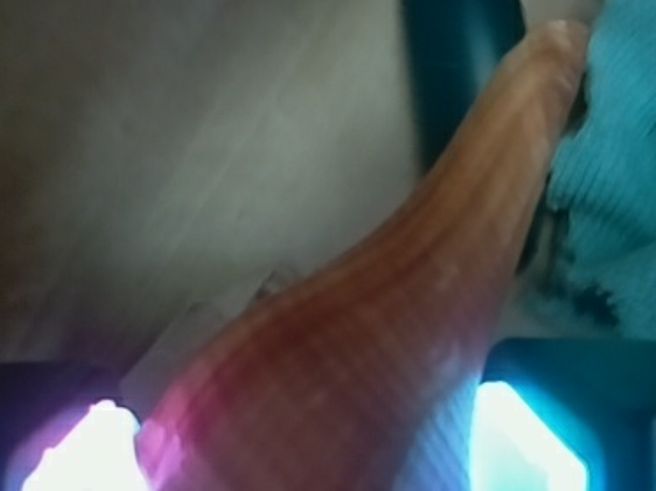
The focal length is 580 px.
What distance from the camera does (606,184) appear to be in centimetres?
10.1

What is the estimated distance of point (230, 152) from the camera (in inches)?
4.92

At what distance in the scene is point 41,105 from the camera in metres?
0.10

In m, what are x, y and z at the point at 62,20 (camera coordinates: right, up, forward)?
(-0.045, 0.038, 0.091)

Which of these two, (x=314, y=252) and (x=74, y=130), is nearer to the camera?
(x=74, y=130)

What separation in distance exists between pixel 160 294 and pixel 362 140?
0.186 feet

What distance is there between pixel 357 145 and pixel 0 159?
2.87 inches

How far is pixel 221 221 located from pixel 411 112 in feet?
0.16

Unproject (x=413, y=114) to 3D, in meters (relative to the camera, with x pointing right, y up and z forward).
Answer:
(0.019, 0.029, 0.130)

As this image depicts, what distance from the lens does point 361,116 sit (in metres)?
0.13

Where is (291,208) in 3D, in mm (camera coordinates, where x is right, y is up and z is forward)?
(-8, 8, 129)

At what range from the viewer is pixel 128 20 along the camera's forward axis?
0.339 feet

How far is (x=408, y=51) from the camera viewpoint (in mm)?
127

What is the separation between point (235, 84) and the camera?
0.399ft

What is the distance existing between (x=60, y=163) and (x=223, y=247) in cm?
3.9

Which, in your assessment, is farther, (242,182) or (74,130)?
(242,182)

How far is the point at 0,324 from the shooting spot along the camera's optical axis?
0.11m

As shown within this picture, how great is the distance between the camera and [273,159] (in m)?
0.13

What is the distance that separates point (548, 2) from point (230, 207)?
8.5 cm
